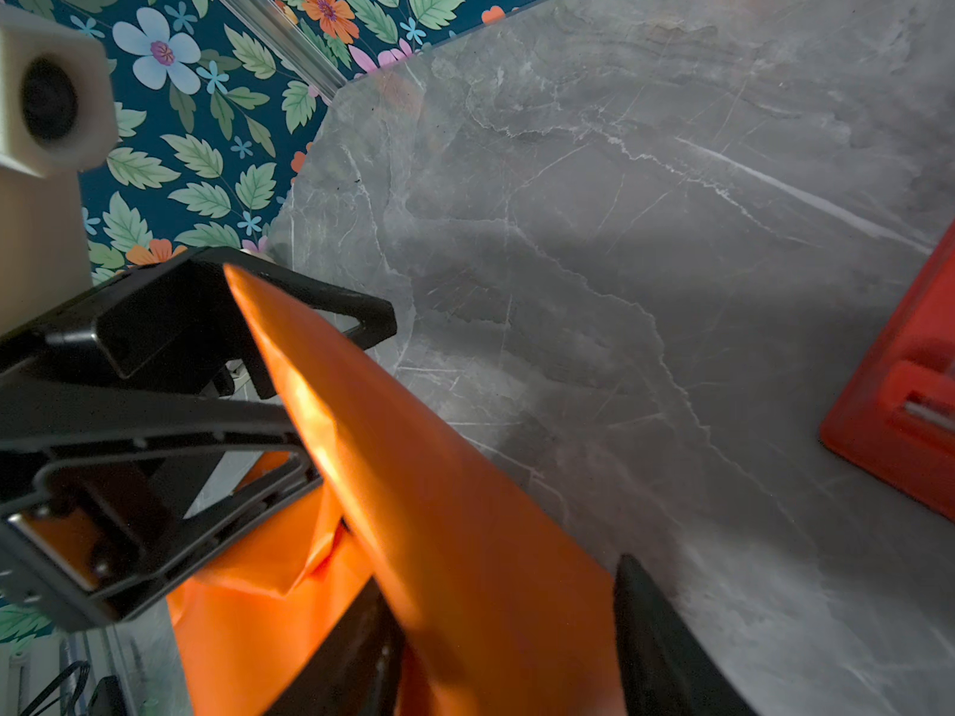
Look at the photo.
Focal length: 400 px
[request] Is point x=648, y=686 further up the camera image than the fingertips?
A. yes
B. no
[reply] B. no
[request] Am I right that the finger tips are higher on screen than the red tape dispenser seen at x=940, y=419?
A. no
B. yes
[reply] A. no
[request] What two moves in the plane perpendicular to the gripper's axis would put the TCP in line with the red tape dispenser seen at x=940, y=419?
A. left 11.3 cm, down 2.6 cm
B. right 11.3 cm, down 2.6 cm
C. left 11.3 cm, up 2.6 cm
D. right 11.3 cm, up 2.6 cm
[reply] D. right 11.3 cm, up 2.6 cm
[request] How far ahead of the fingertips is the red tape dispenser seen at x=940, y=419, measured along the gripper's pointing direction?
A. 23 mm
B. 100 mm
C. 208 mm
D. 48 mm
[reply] A. 23 mm
